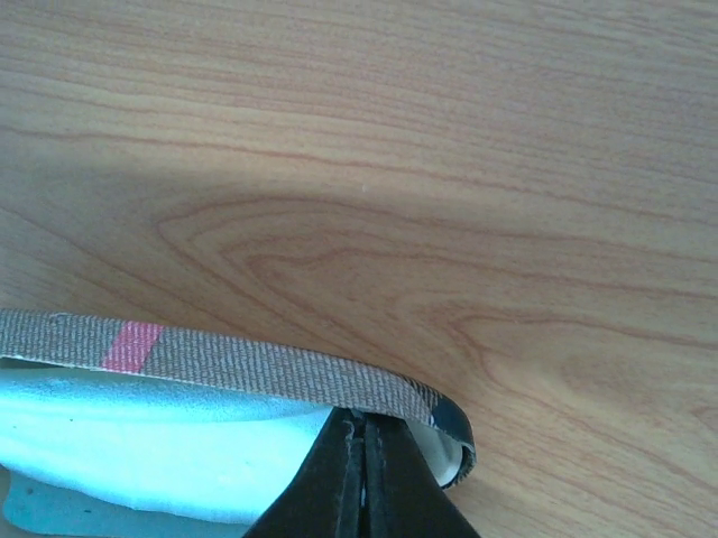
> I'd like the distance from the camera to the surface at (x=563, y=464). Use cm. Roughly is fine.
12
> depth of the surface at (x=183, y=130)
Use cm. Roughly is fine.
14
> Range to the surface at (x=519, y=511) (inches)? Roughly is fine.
5
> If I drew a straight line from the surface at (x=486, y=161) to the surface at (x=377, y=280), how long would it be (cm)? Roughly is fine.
5
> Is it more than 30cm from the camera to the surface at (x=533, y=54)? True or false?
False
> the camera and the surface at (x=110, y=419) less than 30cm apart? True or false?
True
